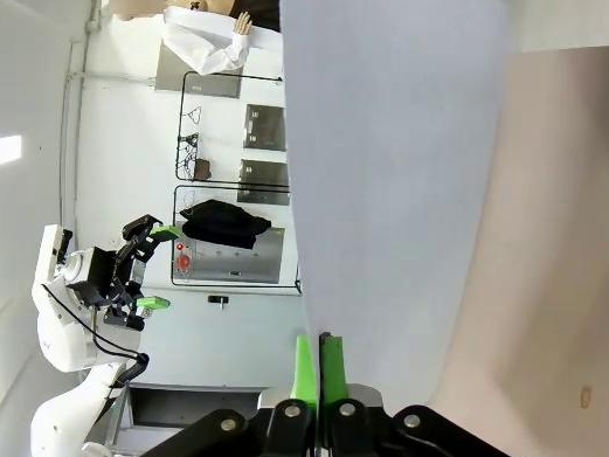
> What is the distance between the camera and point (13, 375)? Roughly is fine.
It's 256 centimetres away.
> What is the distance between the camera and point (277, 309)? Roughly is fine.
It's 473 centimetres away.
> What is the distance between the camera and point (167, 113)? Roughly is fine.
It's 390 centimetres away.
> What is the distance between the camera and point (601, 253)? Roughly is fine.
It's 23 centimetres away.
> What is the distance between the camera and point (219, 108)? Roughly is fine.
It's 397 centimetres away.
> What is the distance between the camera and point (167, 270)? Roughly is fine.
It's 443 centimetres away.
